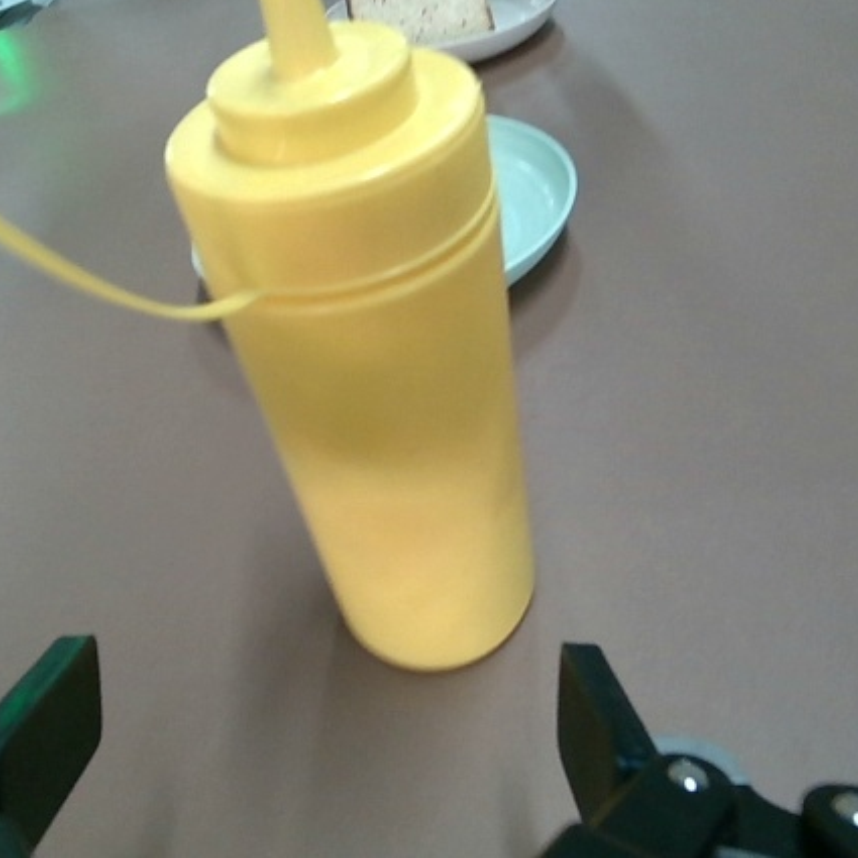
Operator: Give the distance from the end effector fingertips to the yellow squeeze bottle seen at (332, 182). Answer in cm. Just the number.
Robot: 9.8
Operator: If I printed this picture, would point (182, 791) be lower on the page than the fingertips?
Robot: yes
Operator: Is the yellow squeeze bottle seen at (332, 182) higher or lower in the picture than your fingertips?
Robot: higher
